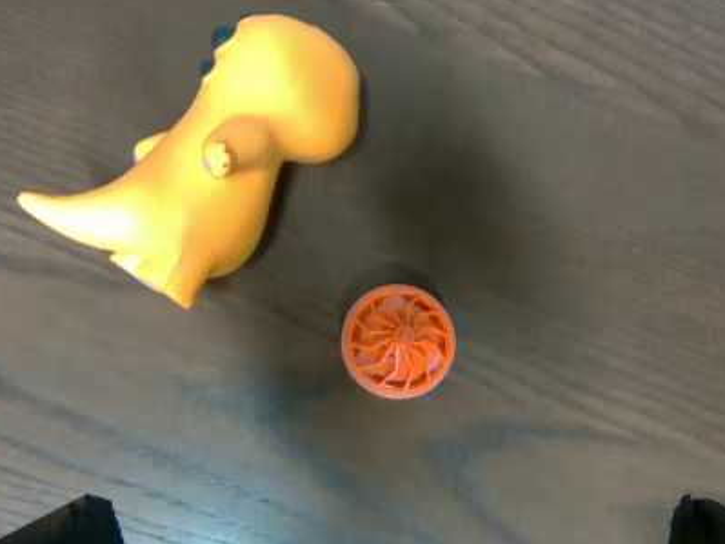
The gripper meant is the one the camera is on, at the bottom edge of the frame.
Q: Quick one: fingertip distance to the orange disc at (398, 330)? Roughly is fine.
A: 0.17 m
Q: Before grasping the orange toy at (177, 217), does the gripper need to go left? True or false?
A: true
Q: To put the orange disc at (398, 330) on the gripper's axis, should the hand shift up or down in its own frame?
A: down
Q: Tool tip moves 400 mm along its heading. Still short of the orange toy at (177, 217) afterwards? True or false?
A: false
